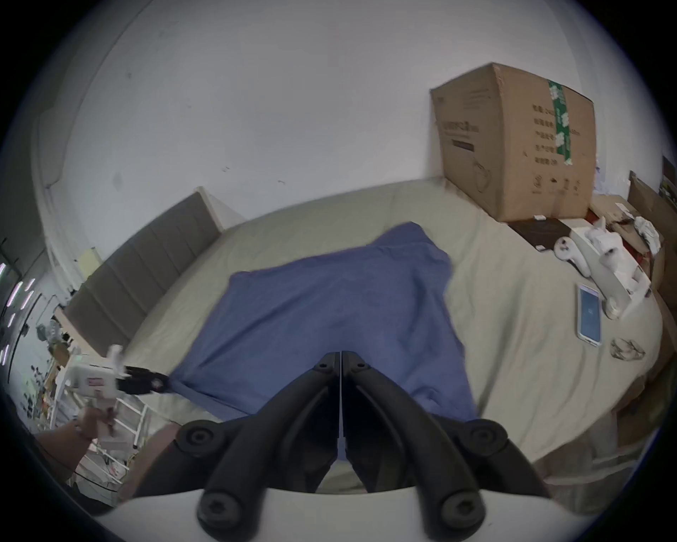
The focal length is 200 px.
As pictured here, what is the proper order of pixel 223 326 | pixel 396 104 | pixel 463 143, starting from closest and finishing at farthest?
1. pixel 223 326
2. pixel 463 143
3. pixel 396 104

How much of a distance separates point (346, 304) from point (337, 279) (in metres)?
0.086

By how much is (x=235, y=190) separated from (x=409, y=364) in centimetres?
135.0

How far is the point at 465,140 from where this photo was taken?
1.895 ft

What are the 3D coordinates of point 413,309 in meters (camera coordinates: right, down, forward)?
(0.141, 0.073, 0.361)

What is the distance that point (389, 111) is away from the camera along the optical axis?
795 millimetres

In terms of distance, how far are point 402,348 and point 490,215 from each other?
0.579 metres

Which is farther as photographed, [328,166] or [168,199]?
[168,199]

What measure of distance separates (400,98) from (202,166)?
126.9 cm

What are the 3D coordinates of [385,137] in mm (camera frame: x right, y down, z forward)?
(244, -702, 889)

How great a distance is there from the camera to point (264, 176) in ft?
3.544

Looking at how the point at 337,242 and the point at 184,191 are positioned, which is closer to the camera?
the point at 337,242

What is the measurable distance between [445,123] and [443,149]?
0.533 ft

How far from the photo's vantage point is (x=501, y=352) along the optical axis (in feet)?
0.768

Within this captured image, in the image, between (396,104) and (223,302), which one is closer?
(223,302)

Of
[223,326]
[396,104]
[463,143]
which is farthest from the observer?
[396,104]

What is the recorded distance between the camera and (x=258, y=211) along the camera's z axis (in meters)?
1.230

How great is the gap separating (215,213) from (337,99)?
43.39 inches

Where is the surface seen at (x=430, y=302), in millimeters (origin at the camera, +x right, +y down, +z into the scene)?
(173, 59, 350)

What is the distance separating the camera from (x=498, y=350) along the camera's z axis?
0.240 m

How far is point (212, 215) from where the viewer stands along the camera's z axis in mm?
1223

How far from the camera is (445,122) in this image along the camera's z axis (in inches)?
27.24

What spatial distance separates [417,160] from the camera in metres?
0.943
